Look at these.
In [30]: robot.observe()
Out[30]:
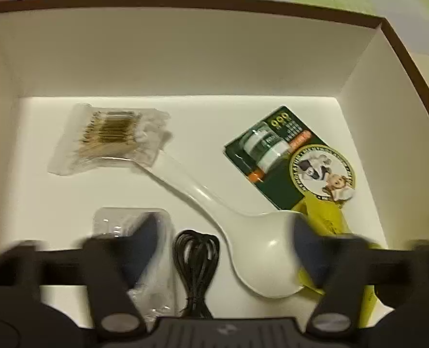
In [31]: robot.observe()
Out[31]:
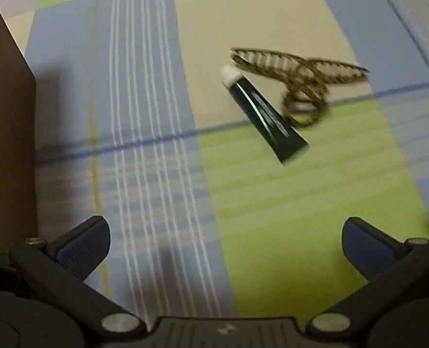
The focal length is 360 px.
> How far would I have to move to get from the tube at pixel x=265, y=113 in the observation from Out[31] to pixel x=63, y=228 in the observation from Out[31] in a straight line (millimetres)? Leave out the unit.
163
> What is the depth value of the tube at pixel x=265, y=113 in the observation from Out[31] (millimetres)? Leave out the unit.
252
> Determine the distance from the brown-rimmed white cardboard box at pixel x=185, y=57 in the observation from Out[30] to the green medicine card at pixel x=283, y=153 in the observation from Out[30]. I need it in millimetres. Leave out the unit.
118
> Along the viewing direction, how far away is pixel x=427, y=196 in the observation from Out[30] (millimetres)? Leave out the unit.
251
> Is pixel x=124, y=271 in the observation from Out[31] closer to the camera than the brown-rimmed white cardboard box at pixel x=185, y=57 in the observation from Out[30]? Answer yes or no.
Yes.
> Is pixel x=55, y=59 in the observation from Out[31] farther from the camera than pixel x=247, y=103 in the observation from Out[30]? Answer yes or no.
No.
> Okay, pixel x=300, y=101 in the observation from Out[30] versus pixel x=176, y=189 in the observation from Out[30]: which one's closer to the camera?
pixel x=176, y=189 in the observation from Out[30]
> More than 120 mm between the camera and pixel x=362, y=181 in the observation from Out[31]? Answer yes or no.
Yes.
